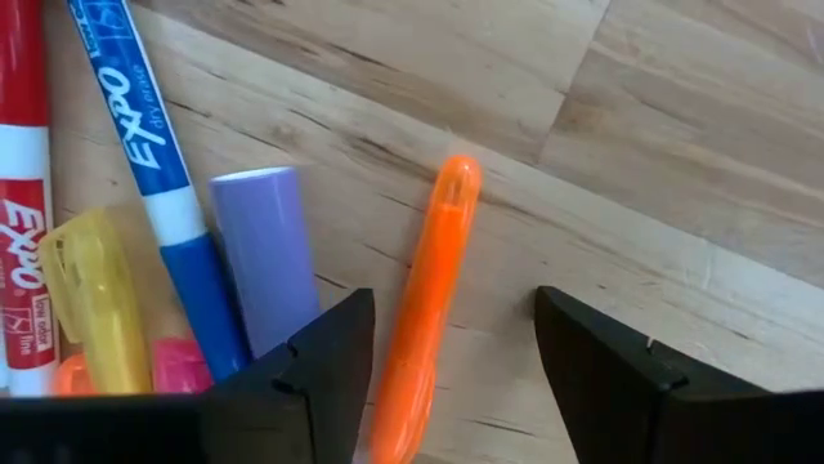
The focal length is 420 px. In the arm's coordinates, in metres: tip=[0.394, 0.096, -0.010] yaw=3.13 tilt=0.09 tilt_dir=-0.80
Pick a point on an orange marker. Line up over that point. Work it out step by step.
Orange marker: pixel (428, 309)
Where the gripper would land: (460, 303)
Error right in the image ≈ -0.008 m
Error up in the image ≈ 0.002 m
Image right, in the arm's axes = (cos(yaw), sin(yaw)) = (cos(3.13), sin(3.13)) = (-1.000, 0.012)
Image up, in the arm's axes = (-sin(yaw), cos(yaw)) = (-0.012, -1.000)
Move = error right × image right + error up × image up = -0.008 × (-1.000, 0.012) + 0.002 × (-0.012, -1.000) = (0.008, -0.002) m
New position = tip + move = (0.394, 0.096) + (0.008, -0.002) = (0.402, 0.094) m
Length of the move = √(0.008² + (-0.002)²) = 0.008 m
Lined up before the move (within 0.02 m)? 0.008 < 0.02, so yes
